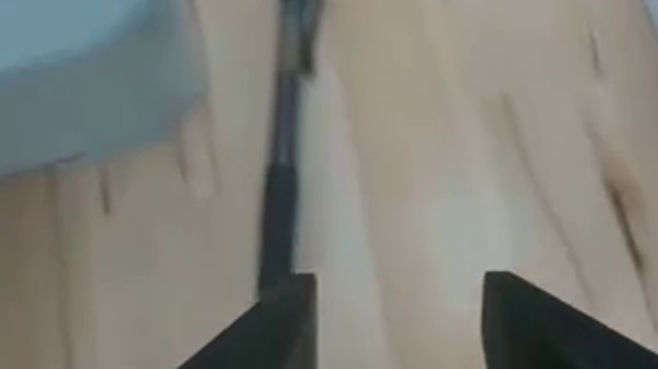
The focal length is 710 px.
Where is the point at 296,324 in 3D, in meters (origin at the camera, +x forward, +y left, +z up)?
(0.086, 0.004, -0.017)

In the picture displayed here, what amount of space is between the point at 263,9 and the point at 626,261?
0.147 metres

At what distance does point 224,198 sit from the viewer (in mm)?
231

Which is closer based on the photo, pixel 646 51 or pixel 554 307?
pixel 554 307

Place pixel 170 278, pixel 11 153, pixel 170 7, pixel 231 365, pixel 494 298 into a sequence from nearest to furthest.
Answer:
1. pixel 231 365
2. pixel 494 298
3. pixel 170 7
4. pixel 11 153
5. pixel 170 278

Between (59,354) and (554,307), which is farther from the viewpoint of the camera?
(59,354)

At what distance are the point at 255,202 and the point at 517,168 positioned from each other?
0.086 metres

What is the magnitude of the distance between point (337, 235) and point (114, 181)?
7.6 cm

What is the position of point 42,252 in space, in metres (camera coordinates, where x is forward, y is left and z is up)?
(0.229, 0.093, -0.022)

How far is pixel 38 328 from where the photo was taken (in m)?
0.223

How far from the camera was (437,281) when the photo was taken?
0.727ft

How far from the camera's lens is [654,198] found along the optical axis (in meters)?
0.225

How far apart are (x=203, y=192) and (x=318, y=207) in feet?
0.125

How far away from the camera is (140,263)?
8.93 inches

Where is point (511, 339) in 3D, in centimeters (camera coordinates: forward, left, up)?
(9.2, -2.4, -2.0)

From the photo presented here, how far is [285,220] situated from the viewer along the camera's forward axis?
226mm

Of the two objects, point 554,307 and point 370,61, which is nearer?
point 554,307

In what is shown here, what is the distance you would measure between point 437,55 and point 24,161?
13.7 centimetres

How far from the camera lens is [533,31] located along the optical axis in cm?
24.1

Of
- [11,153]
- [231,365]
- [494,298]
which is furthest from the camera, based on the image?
[11,153]

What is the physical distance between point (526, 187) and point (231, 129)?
0.099m

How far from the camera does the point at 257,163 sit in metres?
0.234

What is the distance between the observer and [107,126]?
0.683 feet
